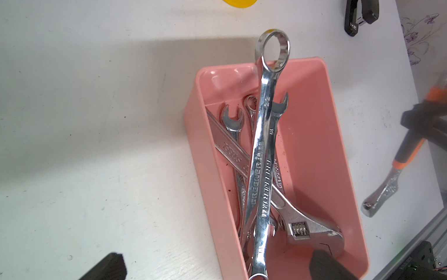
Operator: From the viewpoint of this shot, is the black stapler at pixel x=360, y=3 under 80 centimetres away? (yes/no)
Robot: yes
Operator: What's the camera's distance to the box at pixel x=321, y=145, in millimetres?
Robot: ~248 millimetres
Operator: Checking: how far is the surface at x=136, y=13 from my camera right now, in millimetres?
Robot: ~226 millimetres
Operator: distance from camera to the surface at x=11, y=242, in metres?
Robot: ~0.157 metres
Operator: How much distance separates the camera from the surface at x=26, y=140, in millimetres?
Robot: ~170 millimetres
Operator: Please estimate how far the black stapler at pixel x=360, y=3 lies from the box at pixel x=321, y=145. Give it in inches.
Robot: ~12.5 inches
